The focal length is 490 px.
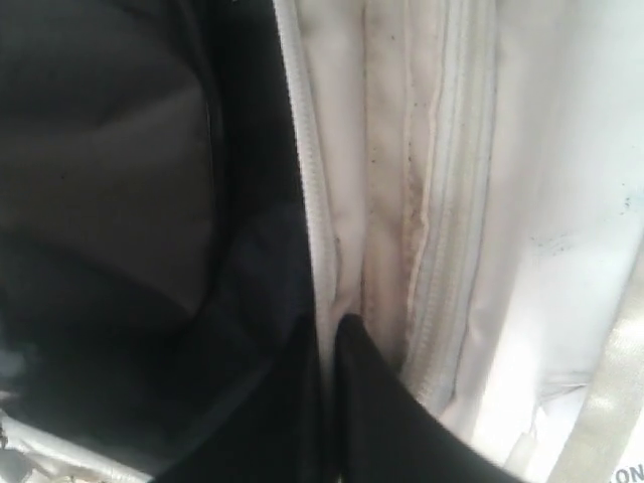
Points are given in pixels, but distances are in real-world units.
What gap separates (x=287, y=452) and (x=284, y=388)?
0.060ft

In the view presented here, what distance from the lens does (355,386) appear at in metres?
0.084

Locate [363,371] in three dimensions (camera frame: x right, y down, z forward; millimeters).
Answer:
(8, 27, 88)

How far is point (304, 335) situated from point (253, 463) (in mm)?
41

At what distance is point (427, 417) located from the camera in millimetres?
76

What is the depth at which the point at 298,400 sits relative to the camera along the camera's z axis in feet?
0.261

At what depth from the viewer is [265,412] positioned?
0.077 m

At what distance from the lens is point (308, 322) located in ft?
0.359

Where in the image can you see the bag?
(473, 201)

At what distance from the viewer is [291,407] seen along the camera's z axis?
0.078m

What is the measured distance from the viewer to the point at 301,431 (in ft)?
0.235

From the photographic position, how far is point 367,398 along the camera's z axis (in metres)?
0.080

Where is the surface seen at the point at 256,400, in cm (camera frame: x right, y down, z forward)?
(-1.0, 2.9, 8.0)
